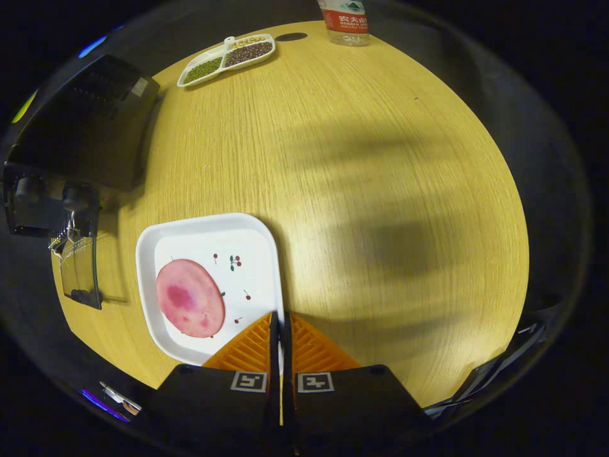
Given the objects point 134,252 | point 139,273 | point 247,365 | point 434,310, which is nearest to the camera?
point 247,365

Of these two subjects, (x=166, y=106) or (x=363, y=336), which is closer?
(x=363, y=336)

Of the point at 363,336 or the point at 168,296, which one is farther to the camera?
the point at 168,296

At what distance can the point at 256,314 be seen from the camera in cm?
14.0

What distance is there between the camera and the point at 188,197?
16.8cm

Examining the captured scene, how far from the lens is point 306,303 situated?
5.23 inches

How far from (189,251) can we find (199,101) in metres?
0.231

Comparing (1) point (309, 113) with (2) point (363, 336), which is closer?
(2) point (363, 336)

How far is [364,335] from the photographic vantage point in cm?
12.1

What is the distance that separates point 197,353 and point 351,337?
143 millimetres

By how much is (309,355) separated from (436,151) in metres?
0.181

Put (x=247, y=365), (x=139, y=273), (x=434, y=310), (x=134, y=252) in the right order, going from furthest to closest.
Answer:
(x=134, y=252) → (x=139, y=273) → (x=434, y=310) → (x=247, y=365)

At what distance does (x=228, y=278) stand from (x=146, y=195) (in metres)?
0.164

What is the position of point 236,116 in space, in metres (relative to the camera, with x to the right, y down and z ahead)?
(-0.067, -0.135, 0.174)

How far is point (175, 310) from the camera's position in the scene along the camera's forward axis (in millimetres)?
149

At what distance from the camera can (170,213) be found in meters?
0.171

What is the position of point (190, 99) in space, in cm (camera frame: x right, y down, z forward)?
(-16.0, -21.8, 20.3)

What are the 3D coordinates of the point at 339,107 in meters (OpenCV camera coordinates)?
(0.034, -0.124, 0.151)

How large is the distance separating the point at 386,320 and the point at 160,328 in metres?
0.210

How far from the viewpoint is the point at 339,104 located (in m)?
0.151

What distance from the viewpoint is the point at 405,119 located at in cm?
13.5

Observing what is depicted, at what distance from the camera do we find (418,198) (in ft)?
0.410
